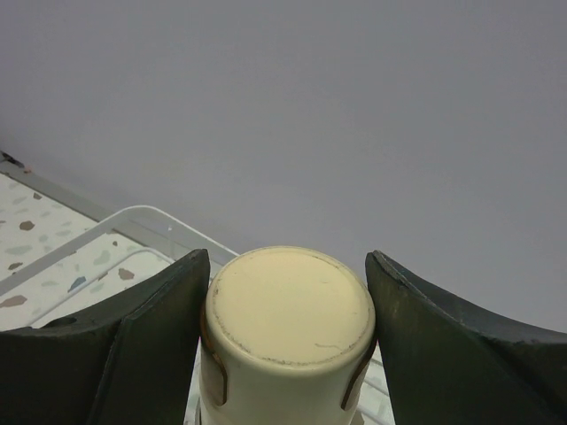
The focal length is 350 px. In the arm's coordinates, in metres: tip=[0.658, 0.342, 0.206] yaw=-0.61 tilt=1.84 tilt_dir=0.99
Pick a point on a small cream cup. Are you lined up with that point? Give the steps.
Small cream cup: pixel (289, 310)
Where the gripper would land if lowered vertically: (287, 259)
Error right in the image ≈ 0.002 m
Error up in the image ≈ -0.032 m
Image right, in the arm's axes = (cos(yaw), sin(yaw)) = (cos(-0.61), sin(-0.61)) = (0.820, -0.573)
Image up, in the arm's axes = (-sin(yaw), cos(yaw)) = (0.573, 0.820)
Move = error right * image right + error up * image up = 0.002 * (0.820, -0.573) + (-0.032) * (0.573, 0.820) = (-0.017, -0.027) m
Goal = tip + move = (0.658, 0.342) + (-0.017, -0.027) = (0.641, 0.315) m
Distance to move = sqrt((-0.017)^2 + (-0.027)^2) = 0.032 m
Lined up (within 0.02 m)? 0.032 >= 0.02, so no
